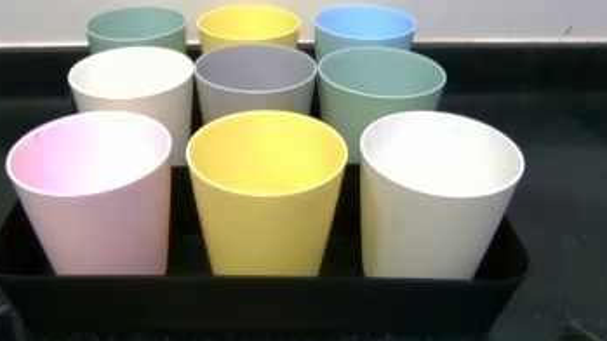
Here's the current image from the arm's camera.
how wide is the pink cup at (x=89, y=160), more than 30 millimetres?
yes
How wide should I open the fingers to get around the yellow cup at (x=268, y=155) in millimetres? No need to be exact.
I'd say 64 millimetres.
